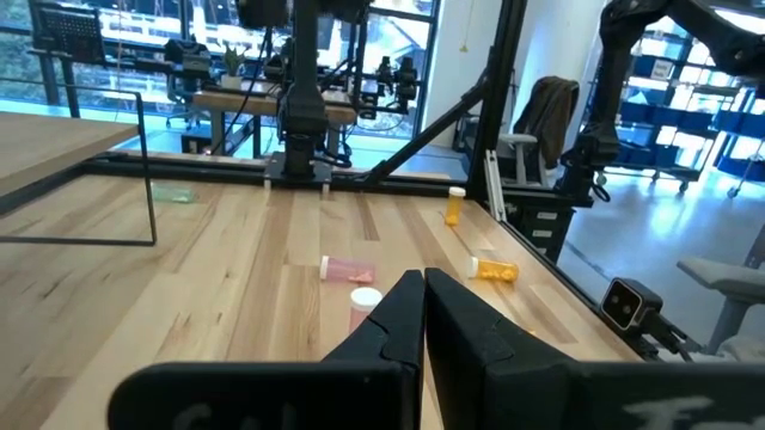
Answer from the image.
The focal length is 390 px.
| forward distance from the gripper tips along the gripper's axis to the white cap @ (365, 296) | 184 mm |
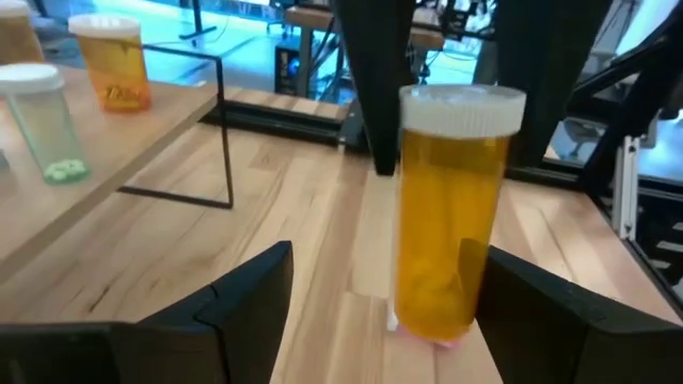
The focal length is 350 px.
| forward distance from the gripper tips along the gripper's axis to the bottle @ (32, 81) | 82 mm |
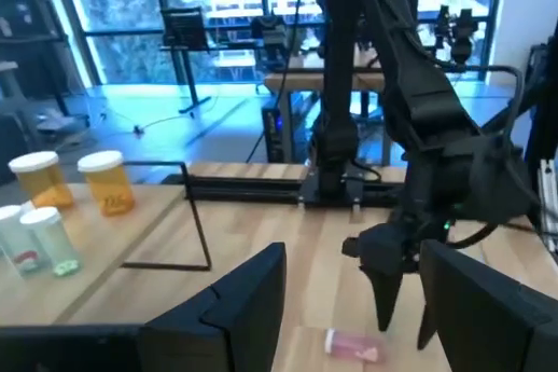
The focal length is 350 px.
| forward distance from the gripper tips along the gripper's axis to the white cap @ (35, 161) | 290 mm |
